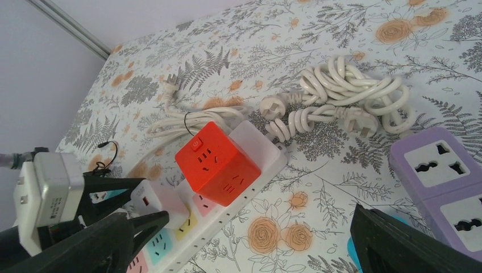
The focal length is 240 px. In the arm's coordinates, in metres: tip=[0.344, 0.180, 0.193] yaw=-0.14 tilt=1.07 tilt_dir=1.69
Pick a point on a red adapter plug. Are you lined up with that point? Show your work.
Red adapter plug: pixel (220, 170)
Spot straight below the gripper: (330, 266)
Offset right in the image ≈ -0.072 m
Offset up in the image ≈ 0.077 m
Image right, in the arm's axes = (cos(yaw), sin(yaw)) = (cos(-0.14), sin(-0.14)) = (0.990, -0.140)
Image up, in the arm's axes = (-sin(yaw), cos(yaw)) = (0.140, 0.990)
Move = offset right · image right + offset up · image up = -0.072 · (0.990, -0.140) + 0.077 · (0.140, 0.990) = (-0.060, 0.086) m
Target = tip + move = (0.344, 0.180) + (-0.060, 0.086) = (0.284, 0.266) m
Distance to move = √((-0.060)² + 0.086²) = 0.105 m
Lined up (within 0.02 m)? 0.105 ≥ 0.02, so no
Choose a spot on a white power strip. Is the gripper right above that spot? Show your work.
White power strip: pixel (174, 244)
Spot straight below the gripper: (330, 266)
Offset right in the image ≈ -0.169 m
Offset up in the image ≈ 0.026 m
Image right, in the arm's axes = (cos(yaw), sin(yaw)) = (cos(-0.14), sin(-0.14)) = (0.990, -0.140)
Image up, in the arm's axes = (-sin(yaw), cos(yaw)) = (0.140, 0.990)
Move = offset right · image right + offset up · image up = -0.169 · (0.990, -0.140) + 0.026 · (0.140, 0.990) = (-0.164, 0.049) m
Target = tip + move = (0.344, 0.180) + (-0.164, 0.049) = (0.180, 0.229) m
Distance to move = √((-0.164)² + 0.049²) = 0.171 m
Lined up (within 0.02 m)? 0.171 ≥ 0.02, so no
